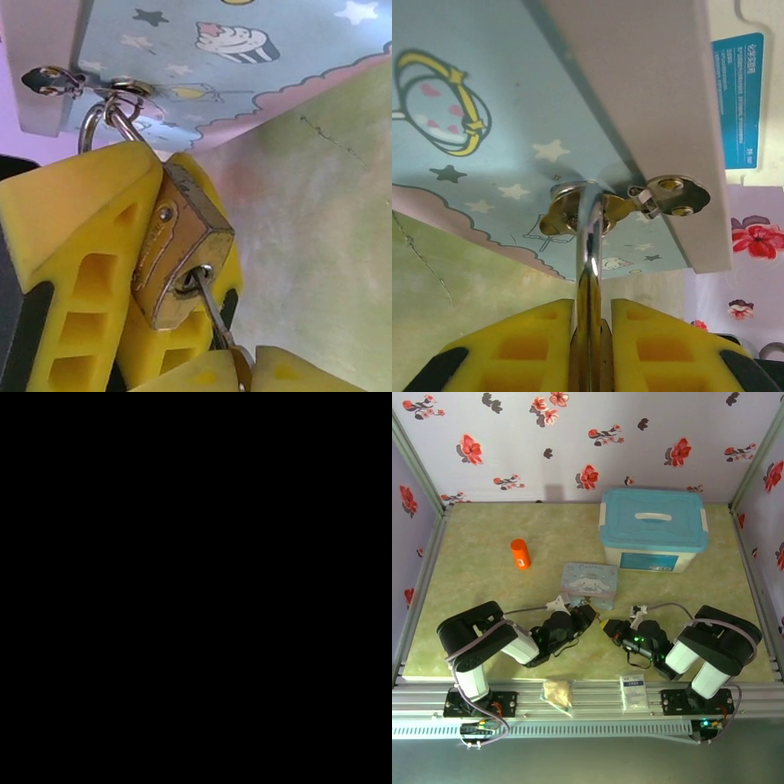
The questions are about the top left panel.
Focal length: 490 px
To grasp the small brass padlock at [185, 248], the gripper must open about 0.02 meters.
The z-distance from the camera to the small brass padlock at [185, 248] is 0.10 meters.
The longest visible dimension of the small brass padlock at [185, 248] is 0.03 meters.
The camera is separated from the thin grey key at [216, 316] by 0.11 meters.
